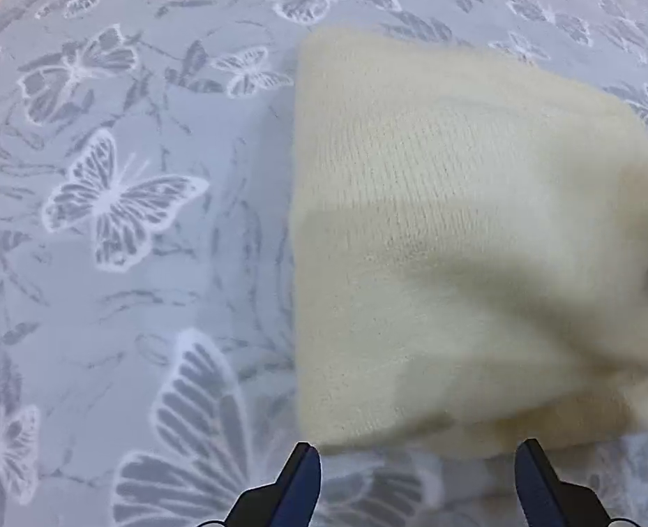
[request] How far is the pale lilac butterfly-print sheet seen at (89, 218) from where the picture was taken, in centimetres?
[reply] 23.9
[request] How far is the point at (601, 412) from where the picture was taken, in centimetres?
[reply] 16.3
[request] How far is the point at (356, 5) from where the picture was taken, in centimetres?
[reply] 38.0
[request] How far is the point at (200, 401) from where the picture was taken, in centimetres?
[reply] 19.3
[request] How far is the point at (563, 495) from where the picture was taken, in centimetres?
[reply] 7.2
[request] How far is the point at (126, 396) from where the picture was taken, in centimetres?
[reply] 19.1
